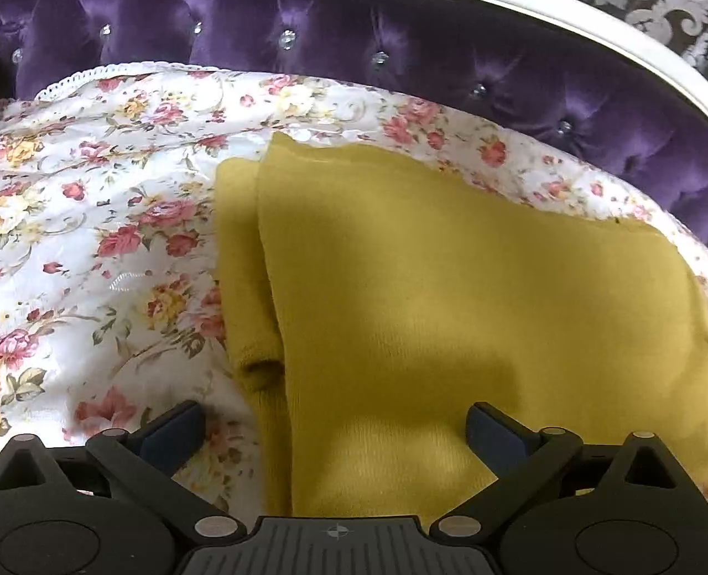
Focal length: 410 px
From where the picture was taken, the tufted purple velvet headboard at (341, 47) is about 34.0 cm away.
The distance between the lens and the white floral-print bedsheet at (64, 251) is 16.5 cm.
The distance of the white floral-print bedsheet at (64, 251) from the tufted purple velvet headboard at (341, 47) is about 30.0 cm.
The camera is separated from the spot at (227, 466) by 12.2 cm.
The nearer to the camera, of the spot at (242, 82) and the spot at (17, 432), is the spot at (17, 432).
Between the spot at (113, 303) and the spot at (274, 444), the nearer to the camera turns out to be the spot at (274, 444).
Measured from the camera, the spot at (385, 21) is 32.4 cm away.
In camera coordinates, the spot at (149, 34) has a depth of 30.9 cm.
